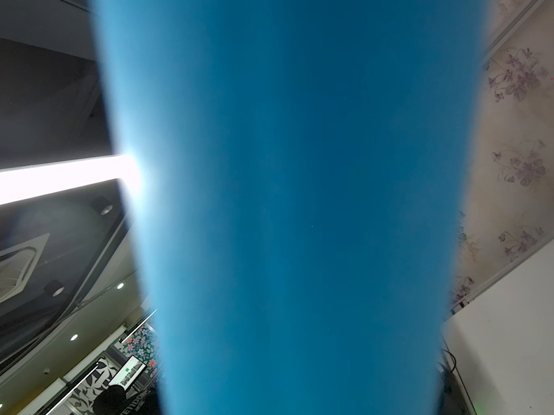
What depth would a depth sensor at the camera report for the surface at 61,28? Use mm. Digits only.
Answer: 1969
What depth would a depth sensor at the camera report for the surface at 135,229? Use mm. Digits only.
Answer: 99
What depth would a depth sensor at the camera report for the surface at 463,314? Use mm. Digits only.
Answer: 643
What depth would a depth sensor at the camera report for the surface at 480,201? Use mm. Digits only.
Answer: 672
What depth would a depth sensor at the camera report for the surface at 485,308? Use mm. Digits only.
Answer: 601
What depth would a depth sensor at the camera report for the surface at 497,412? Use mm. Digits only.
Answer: 448
